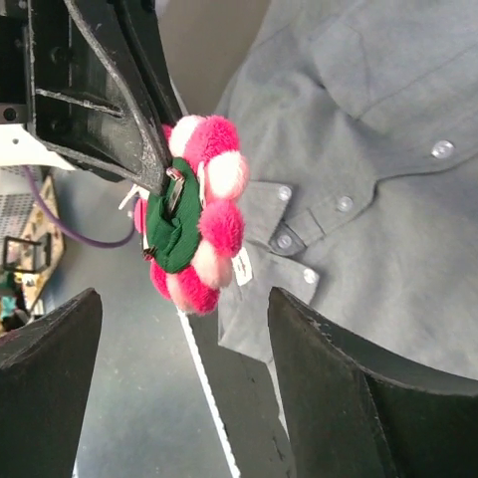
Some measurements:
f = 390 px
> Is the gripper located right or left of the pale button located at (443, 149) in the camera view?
Left
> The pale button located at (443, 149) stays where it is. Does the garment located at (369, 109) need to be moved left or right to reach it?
Right
